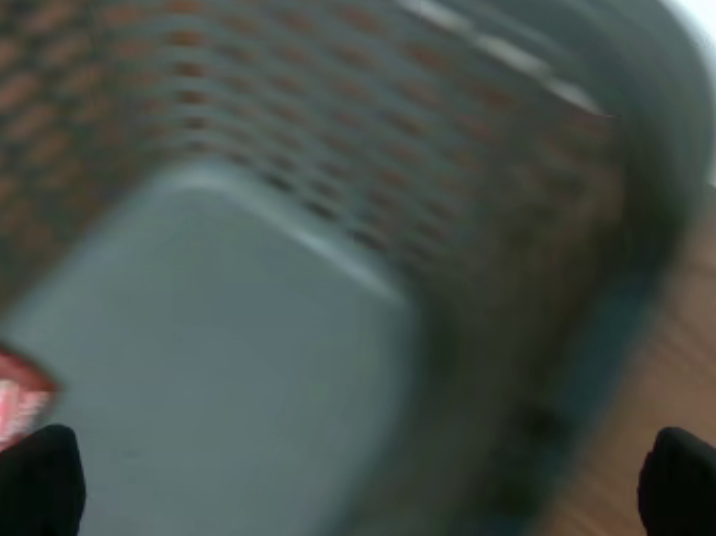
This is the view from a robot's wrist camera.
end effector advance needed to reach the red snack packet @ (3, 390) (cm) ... 23
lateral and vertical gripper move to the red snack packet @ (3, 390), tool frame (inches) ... 8 to the left, 7 down
